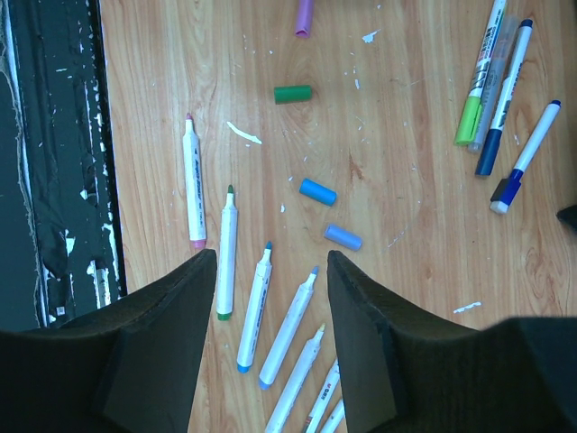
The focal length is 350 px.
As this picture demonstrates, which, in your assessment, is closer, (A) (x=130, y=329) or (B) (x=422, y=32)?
(A) (x=130, y=329)

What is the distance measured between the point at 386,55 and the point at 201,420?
35.5 centimetres

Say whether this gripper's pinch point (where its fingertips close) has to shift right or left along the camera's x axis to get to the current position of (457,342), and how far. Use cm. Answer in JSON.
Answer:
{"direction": "right", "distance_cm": 2.7}

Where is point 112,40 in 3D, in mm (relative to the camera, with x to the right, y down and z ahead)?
(-146, -146, 291)

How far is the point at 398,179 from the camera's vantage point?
1.005 feet

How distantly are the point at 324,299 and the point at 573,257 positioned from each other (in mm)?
232

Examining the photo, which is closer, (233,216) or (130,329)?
(130,329)

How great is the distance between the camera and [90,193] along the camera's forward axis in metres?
0.29

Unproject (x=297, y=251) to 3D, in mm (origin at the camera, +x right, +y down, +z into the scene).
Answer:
(10, 32, 302)

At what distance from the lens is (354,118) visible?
30.3cm

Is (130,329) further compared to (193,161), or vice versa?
(193,161)

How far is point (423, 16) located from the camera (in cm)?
30.5

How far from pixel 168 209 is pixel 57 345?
0.26 metres

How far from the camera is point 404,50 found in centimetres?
30.5

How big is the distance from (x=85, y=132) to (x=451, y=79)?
1.047 ft

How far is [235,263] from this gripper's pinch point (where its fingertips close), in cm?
15.6

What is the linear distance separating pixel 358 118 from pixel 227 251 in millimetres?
159

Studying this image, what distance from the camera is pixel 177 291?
3.87 inches

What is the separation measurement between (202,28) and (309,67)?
9.7 centimetres

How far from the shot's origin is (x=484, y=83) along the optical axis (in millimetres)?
301

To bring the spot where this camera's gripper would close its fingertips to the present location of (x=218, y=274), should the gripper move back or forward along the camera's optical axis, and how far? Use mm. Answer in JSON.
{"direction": "forward", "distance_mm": 145}

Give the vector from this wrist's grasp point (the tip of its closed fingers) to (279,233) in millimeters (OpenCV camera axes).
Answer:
(1, -3, 152)

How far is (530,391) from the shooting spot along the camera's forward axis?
33 millimetres

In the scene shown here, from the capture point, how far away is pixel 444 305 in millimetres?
310

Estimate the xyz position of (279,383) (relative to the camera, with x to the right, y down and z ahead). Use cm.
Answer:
(-0.6, 14.7, 30.3)
